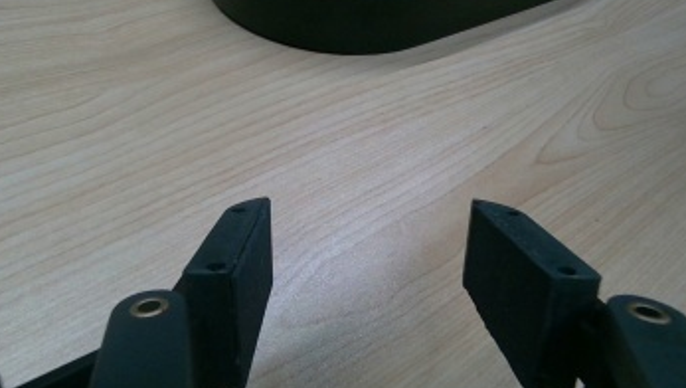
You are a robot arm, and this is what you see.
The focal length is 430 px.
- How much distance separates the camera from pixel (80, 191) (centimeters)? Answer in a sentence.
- In camera coordinates, pixel (80, 191) has a depth of 14.8 centimetres.
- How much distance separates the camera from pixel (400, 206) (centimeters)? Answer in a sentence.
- In camera coordinates, pixel (400, 206) has a depth of 16.1 centimetres.
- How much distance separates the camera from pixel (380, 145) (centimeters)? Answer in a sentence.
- In camera coordinates, pixel (380, 145) has a depth of 18.1 centimetres.
